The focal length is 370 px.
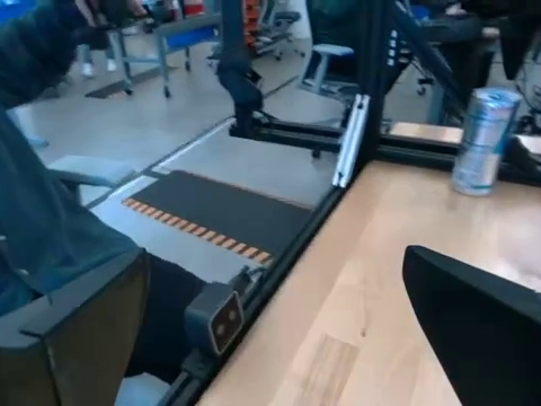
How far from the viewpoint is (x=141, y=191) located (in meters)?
2.276

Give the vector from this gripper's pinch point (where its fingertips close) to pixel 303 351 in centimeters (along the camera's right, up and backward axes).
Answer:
(2.7, -11.4, -22.2)

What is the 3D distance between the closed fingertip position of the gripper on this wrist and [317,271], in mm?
317

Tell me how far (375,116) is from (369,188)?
127 mm

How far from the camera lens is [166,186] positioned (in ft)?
7.597

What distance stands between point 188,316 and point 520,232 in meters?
0.399

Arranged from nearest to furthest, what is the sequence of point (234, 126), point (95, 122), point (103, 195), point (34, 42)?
1. point (34, 42)
2. point (234, 126)
3. point (103, 195)
4. point (95, 122)

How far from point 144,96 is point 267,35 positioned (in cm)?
205.0

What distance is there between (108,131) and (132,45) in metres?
1.647

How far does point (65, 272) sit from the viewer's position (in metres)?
0.432

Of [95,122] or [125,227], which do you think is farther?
[95,122]

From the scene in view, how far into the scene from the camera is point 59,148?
116.44 inches

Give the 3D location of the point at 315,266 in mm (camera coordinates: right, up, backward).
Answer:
(50, -72, -425)

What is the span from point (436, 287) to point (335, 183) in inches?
18.99

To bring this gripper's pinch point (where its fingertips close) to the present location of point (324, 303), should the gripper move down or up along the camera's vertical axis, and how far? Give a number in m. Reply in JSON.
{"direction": "down", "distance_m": 0.084}

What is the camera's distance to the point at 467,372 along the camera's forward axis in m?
0.086

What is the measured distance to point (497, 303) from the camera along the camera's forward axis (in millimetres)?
76

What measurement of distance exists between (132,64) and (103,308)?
17.041ft

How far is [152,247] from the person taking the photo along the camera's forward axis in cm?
178.3

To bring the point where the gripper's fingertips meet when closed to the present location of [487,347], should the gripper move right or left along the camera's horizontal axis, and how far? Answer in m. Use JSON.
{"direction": "right", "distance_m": 0.043}

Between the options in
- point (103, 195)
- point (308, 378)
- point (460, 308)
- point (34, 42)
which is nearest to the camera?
point (460, 308)

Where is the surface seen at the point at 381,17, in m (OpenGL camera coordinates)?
(0.155, 0.262, -0.528)

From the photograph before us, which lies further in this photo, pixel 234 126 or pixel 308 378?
pixel 234 126

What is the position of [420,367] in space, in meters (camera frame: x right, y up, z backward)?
(0.124, -0.136, -0.315)

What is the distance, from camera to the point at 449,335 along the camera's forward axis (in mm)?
91

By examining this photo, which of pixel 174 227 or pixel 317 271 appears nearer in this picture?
pixel 317 271

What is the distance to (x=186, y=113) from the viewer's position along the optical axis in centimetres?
353.0
